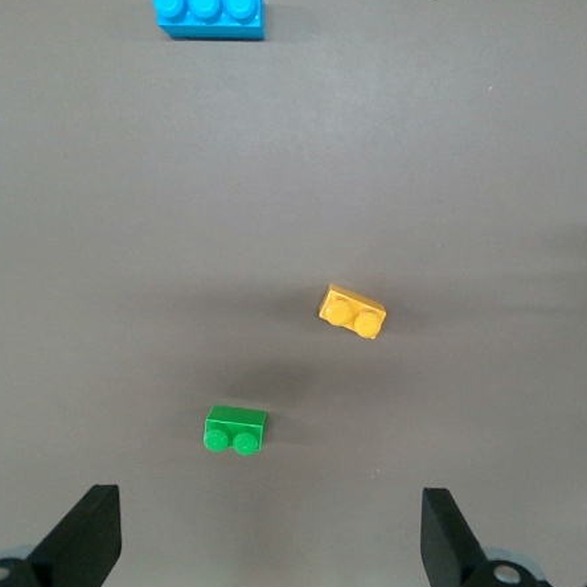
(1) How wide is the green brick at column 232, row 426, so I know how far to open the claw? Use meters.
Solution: 0.062m
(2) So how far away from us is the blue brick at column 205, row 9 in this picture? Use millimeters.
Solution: 442mm
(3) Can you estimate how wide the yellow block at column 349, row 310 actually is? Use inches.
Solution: 1.4in
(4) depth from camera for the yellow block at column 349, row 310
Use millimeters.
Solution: 507mm
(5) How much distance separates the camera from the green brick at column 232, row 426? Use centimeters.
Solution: 55.0cm
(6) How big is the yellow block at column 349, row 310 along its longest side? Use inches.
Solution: 2.5in
